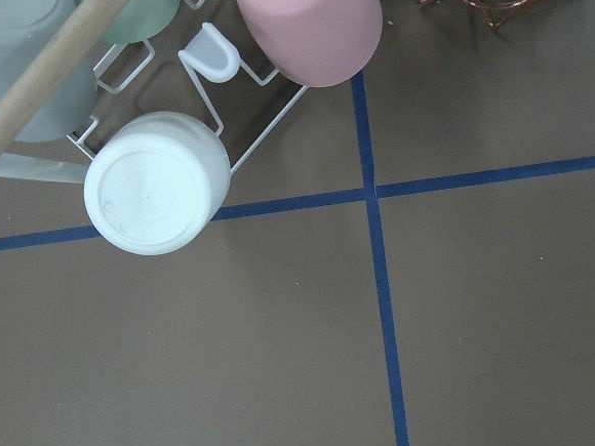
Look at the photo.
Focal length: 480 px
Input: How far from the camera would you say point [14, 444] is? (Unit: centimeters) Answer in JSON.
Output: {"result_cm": 39.0}
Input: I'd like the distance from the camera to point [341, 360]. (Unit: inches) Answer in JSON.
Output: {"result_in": 15.1}
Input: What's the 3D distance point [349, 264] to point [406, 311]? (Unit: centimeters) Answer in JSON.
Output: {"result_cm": 5.9}
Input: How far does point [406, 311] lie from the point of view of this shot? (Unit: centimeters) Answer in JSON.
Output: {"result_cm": 38.1}
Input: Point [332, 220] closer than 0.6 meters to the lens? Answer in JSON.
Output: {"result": true}
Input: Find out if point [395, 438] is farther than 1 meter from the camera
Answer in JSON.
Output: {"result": false}
